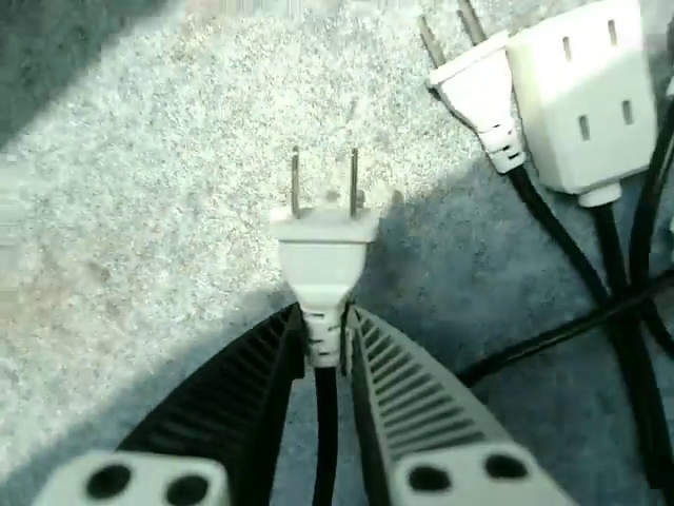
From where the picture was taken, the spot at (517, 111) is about 15cm away.
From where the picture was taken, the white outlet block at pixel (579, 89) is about 13cm away.
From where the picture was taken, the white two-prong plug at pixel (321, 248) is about 12cm away.
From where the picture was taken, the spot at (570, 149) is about 13cm away.
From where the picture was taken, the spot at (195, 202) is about 17cm away.
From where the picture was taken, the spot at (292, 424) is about 18cm away.
